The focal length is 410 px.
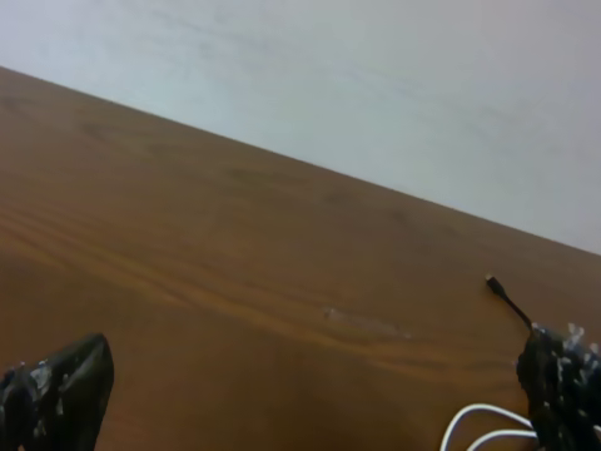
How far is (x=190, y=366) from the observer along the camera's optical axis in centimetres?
28.0

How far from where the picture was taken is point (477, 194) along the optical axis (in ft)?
1.976

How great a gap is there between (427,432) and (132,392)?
201mm

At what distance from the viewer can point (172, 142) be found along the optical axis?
1.818 ft

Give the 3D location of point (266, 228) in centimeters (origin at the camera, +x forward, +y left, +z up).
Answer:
(44.1, 3.7, -0.3)

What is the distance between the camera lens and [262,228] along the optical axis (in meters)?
0.439

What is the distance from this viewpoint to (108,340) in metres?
0.280

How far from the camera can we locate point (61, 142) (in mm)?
478

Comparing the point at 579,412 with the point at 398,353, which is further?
the point at 398,353

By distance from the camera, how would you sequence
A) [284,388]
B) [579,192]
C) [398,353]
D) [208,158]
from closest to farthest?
1. [284,388]
2. [398,353]
3. [208,158]
4. [579,192]

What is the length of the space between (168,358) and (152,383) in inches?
0.82

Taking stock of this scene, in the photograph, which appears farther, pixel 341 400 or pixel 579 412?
pixel 341 400

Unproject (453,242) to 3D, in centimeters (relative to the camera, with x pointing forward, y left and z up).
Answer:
(52.9, -20.2, -2.2)

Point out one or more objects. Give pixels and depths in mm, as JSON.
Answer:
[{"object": "black plug", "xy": [496, 286], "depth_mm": 461}]

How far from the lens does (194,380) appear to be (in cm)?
27.2

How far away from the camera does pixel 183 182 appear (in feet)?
1.559

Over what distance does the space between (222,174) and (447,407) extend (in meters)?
0.359

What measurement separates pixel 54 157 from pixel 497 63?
54.4cm
